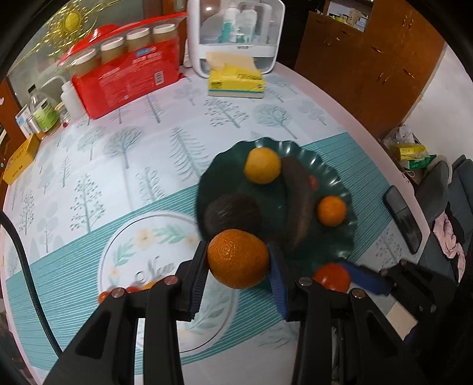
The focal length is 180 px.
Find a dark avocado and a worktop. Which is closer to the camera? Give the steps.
Dark avocado: at (233, 212), depth ≈ 19.5 cm
Worktop: at (148, 142), depth ≈ 30.8 cm
Comparison: 19.5 < 30.8
Closer to the camera: dark avocado
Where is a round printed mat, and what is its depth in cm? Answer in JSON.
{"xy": [154, 237], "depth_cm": 23.0}
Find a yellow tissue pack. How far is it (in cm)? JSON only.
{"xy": [235, 81], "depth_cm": 35.5}
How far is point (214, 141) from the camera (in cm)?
31.7
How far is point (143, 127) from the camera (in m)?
0.327
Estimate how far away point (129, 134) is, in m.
0.317
